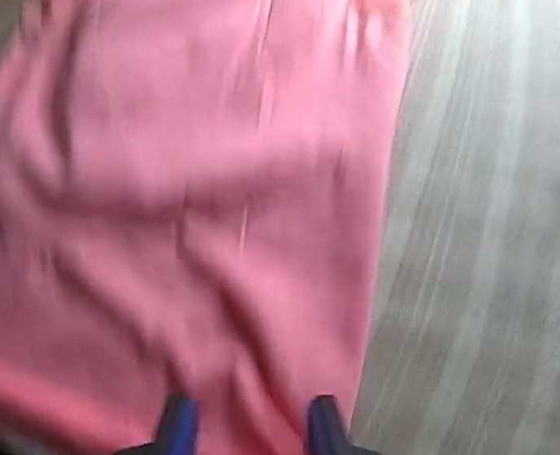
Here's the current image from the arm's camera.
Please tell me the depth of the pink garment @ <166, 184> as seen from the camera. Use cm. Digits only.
28.6
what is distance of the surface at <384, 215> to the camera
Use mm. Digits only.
251
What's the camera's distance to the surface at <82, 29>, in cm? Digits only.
45.3
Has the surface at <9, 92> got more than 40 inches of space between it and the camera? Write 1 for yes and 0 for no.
0
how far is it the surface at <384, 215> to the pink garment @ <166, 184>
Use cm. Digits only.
12.4
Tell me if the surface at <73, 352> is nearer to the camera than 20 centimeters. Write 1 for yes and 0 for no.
0
